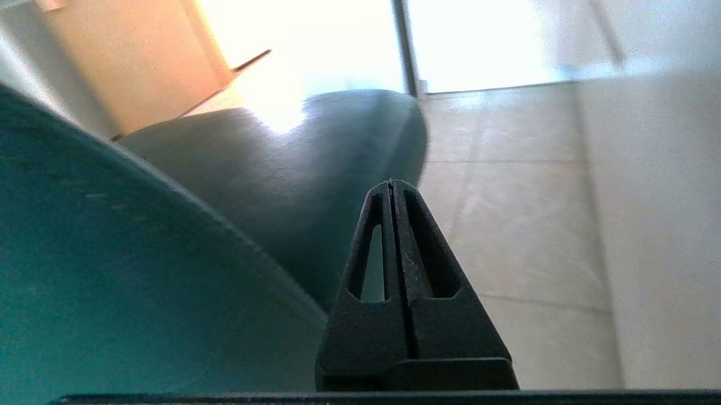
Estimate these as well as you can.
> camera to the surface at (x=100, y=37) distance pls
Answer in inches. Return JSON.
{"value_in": 81.6}
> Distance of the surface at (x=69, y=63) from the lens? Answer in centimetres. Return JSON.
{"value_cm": 194.1}
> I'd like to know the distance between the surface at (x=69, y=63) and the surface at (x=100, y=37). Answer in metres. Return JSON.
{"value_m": 0.256}
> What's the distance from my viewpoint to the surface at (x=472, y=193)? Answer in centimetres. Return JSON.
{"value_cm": 115.0}
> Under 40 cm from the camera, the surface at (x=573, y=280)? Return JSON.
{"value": false}
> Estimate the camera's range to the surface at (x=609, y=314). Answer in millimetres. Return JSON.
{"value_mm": 748}
